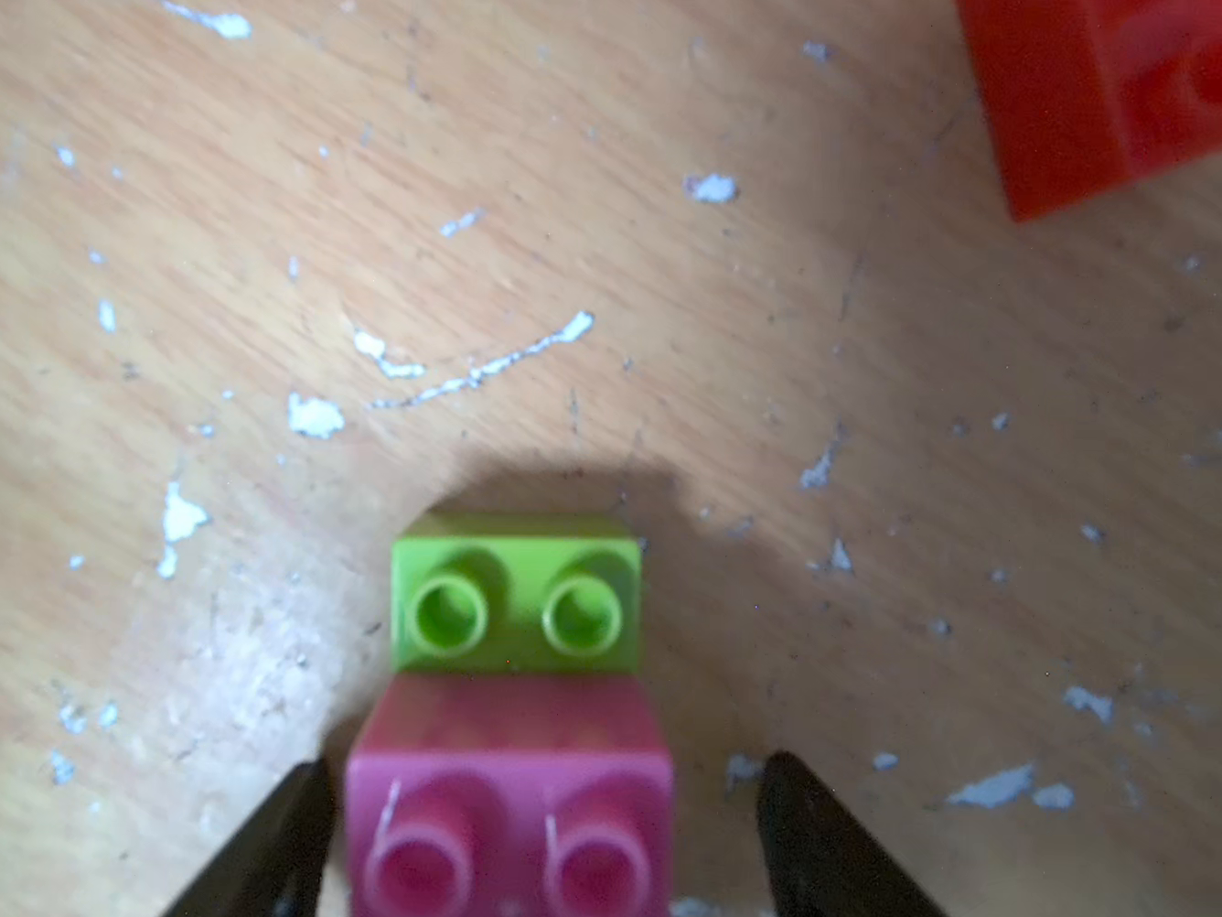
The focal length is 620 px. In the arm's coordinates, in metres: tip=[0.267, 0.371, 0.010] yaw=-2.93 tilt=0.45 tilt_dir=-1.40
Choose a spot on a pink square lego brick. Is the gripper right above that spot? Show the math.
Pink square lego brick: at (510, 776)
Where the gripper would land: (530, 793)
Gap right in the image ≈ -0.003 m
Gap up in the image ≈ 0.016 m
Image right, in the arm's axes = (cos(yaw), sin(yaw)) = (cos(-2.93), sin(-2.93)) = (-0.978, -0.210)
Image up, in the arm's axes = (-sin(yaw), cos(yaw)) = (0.210, -0.978)
Move = gap right · image right + gap up · image up = -0.003 · (-0.978, -0.210) + 0.016 · (0.210, -0.978) = (0.006, -0.015) m
New position = tip + move = (0.267, 0.371) + (0.006, -0.015) = (0.273, 0.356) m
Distance to move = √(0.006² + (-0.015)²) = 0.016 m
Lined up (within 0.02 m)? 0.016 < 0.02, so yes
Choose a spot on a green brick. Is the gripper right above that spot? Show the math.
Green brick: at (516, 593)
Where the gripper would land: (530, 793)
Gap right in the image ≈ -0.002 m
Gap up in the image ≈ 0.032 m
Image right, in the arm's axes = (cos(yaw), sin(yaw)) = (cos(-2.93), sin(-2.93)) = (-0.978, -0.210)
Image up, in the arm's axes = (-sin(yaw), cos(yaw)) = (0.210, -0.978)
Move = gap right · image right + gap up · image up = -0.002 · (-0.978, -0.210) + 0.032 · (0.210, -0.978) = (0.009, -0.031) m
New position = tip + move = (0.267, 0.371) + (0.009, -0.031) = (0.276, 0.340) m
Distance to move = √(0.009² + (-0.031)²) = 0.032 m
Lined up (within 0.02 m)? 0.032 ≥ 0.02, so no
